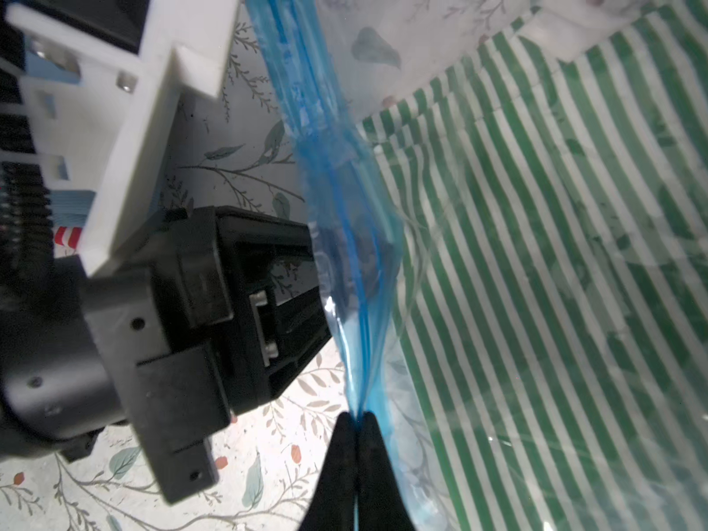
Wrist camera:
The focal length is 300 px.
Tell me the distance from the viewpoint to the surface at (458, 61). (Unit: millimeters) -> 153 millimeters
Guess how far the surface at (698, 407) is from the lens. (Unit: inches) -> 4.5 inches
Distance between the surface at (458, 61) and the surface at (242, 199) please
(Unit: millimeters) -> 141 millimeters
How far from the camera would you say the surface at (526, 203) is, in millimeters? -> 133 millimeters
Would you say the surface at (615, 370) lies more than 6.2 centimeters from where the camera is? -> yep
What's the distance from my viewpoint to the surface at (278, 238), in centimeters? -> 13.5 centimeters
